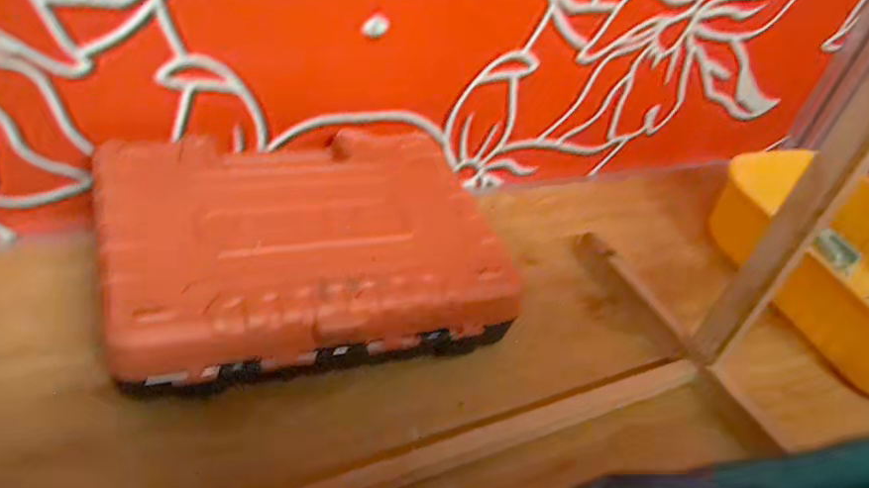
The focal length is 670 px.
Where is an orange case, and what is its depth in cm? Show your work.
Pixel: (293, 259)
Edge pixels: (99, 269), (498, 239)
Size in the image = √((498 - 99)² + (269 - 239)²) = 400 px
Physical size ≈ 26.3 cm
Distance = focal length · physical size / size in the image = 670 · 26.3 / 400 = 44.1 cm
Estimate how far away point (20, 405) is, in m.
0.39
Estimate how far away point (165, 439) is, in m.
0.39
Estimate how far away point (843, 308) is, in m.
0.51
